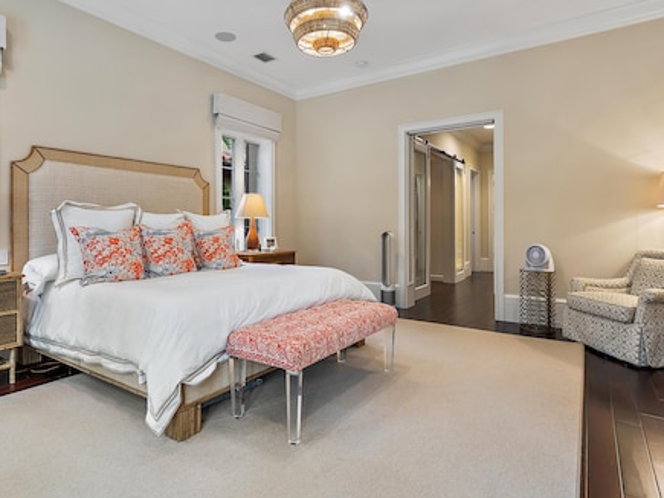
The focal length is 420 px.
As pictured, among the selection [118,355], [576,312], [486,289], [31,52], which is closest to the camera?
[118,355]

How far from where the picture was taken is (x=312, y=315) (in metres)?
2.57

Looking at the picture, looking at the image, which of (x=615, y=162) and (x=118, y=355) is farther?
(x=615, y=162)

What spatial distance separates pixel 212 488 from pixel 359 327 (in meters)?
1.16

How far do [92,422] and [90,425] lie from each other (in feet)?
0.12

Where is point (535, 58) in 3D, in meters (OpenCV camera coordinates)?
(2.10, -1.99, 4.36)

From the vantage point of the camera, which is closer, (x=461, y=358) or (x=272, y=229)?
(x=461, y=358)

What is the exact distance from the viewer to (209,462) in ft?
6.13

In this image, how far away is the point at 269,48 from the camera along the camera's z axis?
4509 mm

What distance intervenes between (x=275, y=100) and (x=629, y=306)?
4.56m

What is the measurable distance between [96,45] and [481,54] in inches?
154

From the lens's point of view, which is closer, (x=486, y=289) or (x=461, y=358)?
(x=461, y=358)

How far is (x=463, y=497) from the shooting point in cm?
167

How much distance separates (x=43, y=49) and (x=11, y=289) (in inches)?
77.2

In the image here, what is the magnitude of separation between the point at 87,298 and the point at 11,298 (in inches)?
25.7

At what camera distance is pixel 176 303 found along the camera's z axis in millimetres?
2087

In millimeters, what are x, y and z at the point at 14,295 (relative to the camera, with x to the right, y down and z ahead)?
(-2108, 306, 2669)

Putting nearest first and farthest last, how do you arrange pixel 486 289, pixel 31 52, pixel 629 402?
pixel 629 402 → pixel 31 52 → pixel 486 289

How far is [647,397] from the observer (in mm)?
2690

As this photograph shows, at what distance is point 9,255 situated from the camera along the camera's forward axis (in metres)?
3.05

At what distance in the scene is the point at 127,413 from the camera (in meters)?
2.32

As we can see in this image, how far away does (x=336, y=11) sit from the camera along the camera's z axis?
7.73 feet

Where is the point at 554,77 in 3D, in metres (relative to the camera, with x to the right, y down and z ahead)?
(2.26, -1.76, 4.28)
